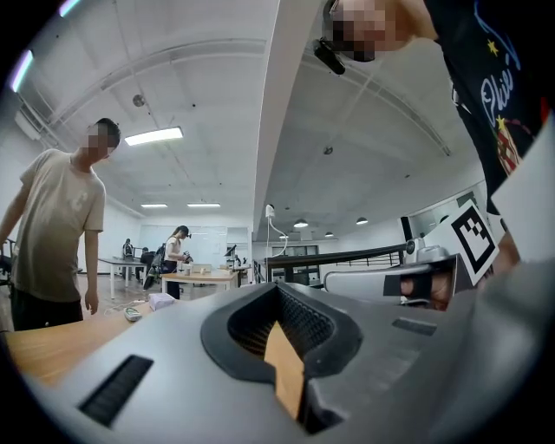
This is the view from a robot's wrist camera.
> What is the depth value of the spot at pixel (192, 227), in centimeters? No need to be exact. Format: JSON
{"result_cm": 496}
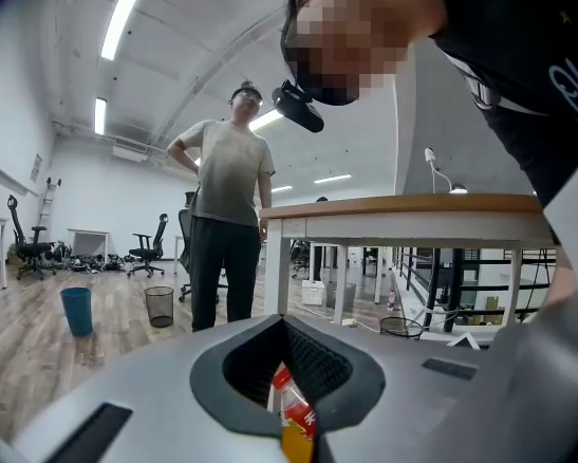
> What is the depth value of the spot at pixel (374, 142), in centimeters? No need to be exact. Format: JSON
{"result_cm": 391}
